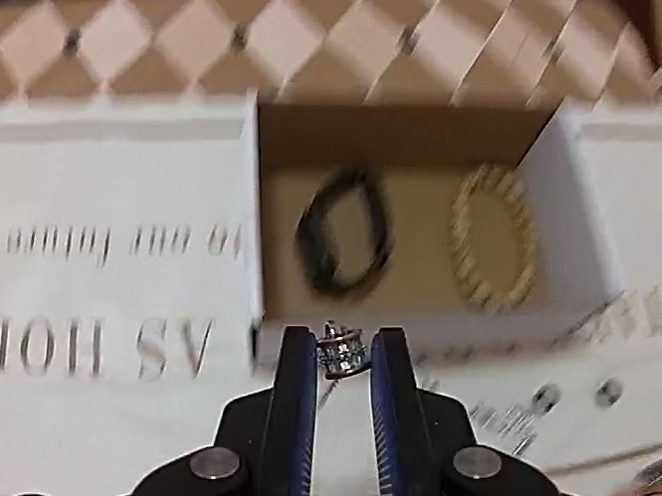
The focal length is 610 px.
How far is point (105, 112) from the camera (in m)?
0.375
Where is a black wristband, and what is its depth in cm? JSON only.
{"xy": [315, 248], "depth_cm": 31.7}
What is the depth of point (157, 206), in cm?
34.9
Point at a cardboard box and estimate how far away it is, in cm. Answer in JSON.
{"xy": [420, 153], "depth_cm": 36.7}
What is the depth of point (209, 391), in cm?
30.1
